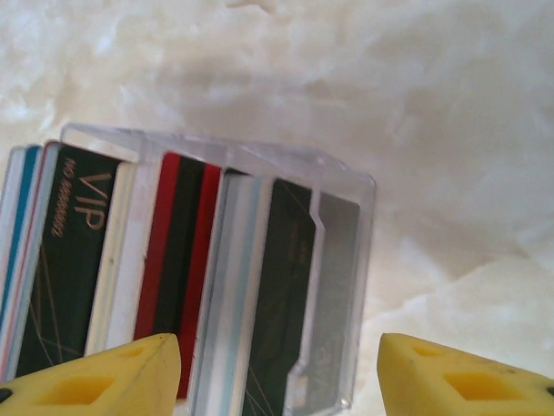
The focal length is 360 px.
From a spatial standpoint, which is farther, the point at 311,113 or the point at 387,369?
the point at 311,113

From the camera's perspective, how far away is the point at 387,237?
161 millimetres

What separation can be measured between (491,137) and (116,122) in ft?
0.65

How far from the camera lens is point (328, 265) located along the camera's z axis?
0.14m

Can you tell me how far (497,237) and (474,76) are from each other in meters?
0.07

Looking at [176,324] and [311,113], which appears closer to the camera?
[176,324]

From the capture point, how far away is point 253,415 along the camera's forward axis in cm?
11.4

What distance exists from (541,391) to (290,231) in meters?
0.08

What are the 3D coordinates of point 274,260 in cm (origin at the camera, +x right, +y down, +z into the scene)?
(-0.1, 1.7, 11.8)

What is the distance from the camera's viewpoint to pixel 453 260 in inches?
5.99

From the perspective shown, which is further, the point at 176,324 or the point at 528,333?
the point at 528,333

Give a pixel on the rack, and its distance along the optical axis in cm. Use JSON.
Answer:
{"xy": [340, 221], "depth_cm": 14.5}

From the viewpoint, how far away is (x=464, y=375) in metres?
0.07

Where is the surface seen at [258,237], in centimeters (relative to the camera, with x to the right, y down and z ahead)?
(-0.6, 0.9, 11.6)

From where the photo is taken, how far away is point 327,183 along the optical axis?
17.2 cm

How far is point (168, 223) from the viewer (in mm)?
119

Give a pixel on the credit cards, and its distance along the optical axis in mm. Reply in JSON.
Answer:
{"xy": [181, 248], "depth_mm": 120}

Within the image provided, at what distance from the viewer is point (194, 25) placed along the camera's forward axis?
0.21 metres

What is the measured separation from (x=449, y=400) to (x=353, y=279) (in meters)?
0.10
